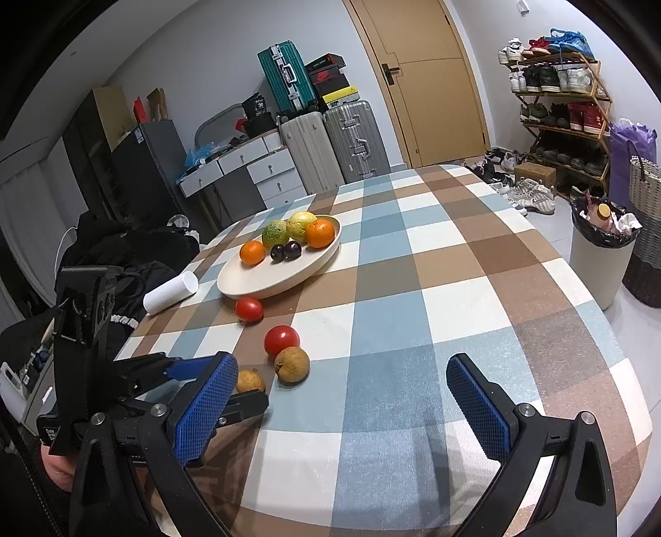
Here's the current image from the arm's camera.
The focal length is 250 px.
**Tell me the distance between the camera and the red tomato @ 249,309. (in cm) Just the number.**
26.3

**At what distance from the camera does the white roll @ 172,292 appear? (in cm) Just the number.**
38.1

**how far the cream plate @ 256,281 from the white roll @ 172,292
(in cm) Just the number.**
18.8

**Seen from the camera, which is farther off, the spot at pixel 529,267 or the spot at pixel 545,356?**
spot at pixel 529,267

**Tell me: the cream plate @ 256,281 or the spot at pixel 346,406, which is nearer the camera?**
spot at pixel 346,406

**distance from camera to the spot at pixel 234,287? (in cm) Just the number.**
34.6

